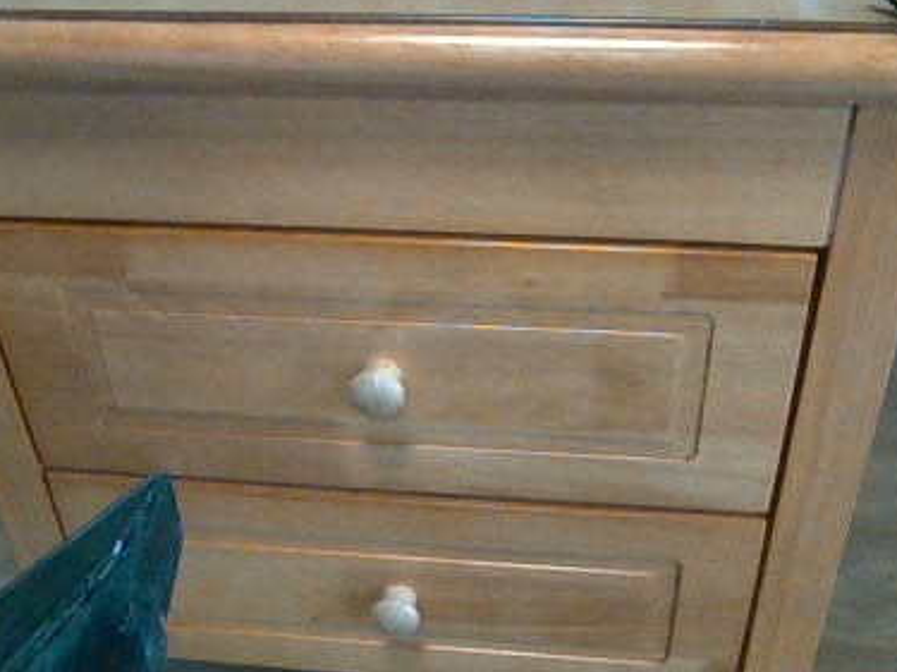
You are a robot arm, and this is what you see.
### Forward distance along the approach axis, fingertips to the drawer @ 391,371?
Along the gripper's pointing direction, the drawer @ 391,371 lies ahead of the fingertips by 11 in.

### Is the drawer @ 391,371 right of the gripper or left of it?
The drawer @ 391,371 lies to the gripper's left.

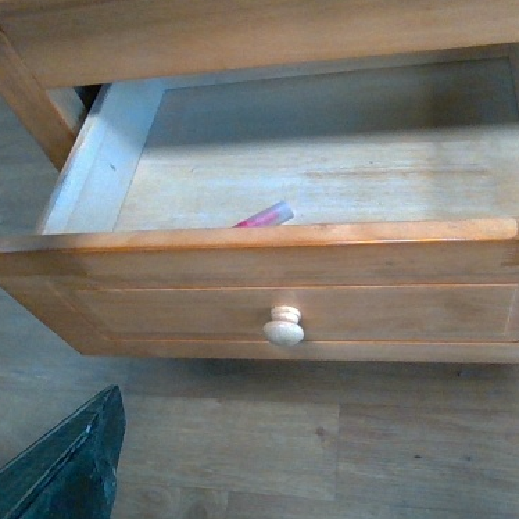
### Forward distance along the approach axis, fingertips to the round wooden knob @ 283,329?
Along the gripper's pointing direction, the round wooden knob @ 283,329 lies ahead of the fingertips by 8 in.

### Is the round wooden knob @ 283,329 right of the gripper or left of it?
The round wooden knob @ 283,329 lies to the gripper's left.

